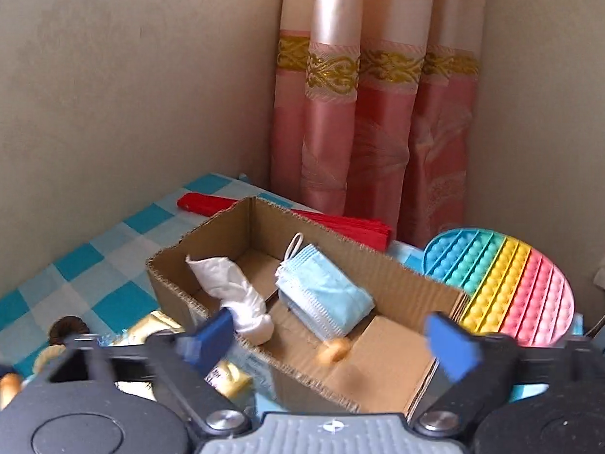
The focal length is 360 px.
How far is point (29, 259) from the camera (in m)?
0.31
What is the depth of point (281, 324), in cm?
31.2
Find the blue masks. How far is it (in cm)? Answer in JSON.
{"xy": [324, 292], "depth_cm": 30.8}
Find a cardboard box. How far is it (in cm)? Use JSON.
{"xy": [385, 365], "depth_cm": 28.5}
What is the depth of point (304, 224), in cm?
33.3
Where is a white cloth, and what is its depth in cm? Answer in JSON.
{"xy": [232, 292], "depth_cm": 28.1}
